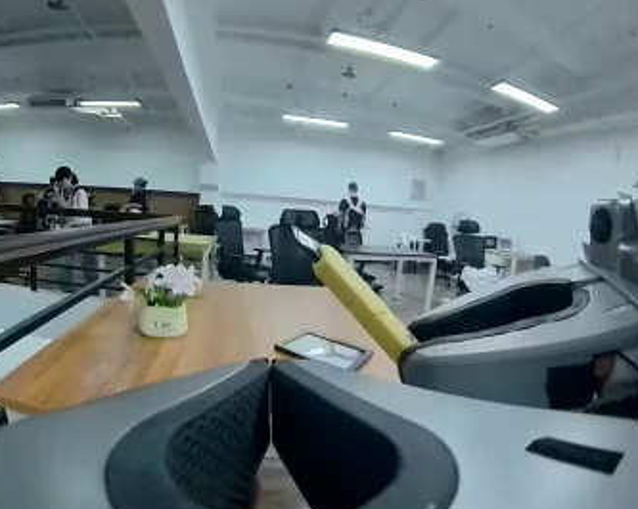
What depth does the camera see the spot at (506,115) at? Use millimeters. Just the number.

5030

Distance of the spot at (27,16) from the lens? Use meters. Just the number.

1.757

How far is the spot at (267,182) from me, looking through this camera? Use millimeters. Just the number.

5875

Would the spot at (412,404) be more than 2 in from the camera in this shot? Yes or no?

Yes

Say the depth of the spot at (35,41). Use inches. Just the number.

87.7

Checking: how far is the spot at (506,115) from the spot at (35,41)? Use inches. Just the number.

324.8

